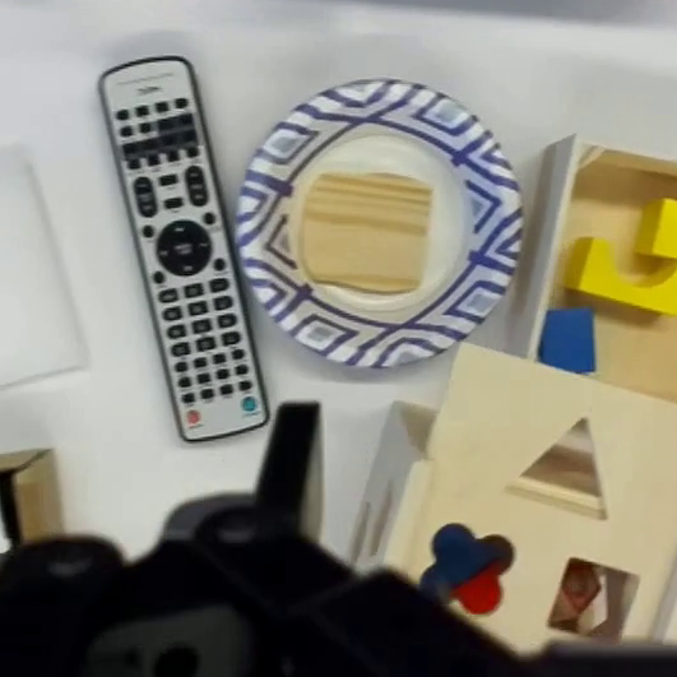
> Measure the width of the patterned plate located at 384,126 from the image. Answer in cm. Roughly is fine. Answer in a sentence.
In reality, the patterned plate located at 384,126 is 15 cm wide.
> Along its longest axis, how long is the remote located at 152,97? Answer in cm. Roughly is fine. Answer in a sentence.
From one end to the other, the remote located at 152,97 is roughly 20 cm.
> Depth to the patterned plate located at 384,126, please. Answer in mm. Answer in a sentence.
The camera is separated from the patterned plate located at 384,126 by 508 mm.
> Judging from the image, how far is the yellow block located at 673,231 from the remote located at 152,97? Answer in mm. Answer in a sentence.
Taking depth into account, the yellow block located at 673,231 and the remote located at 152,97 are 287 mm apart.
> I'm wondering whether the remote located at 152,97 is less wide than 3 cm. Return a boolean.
false
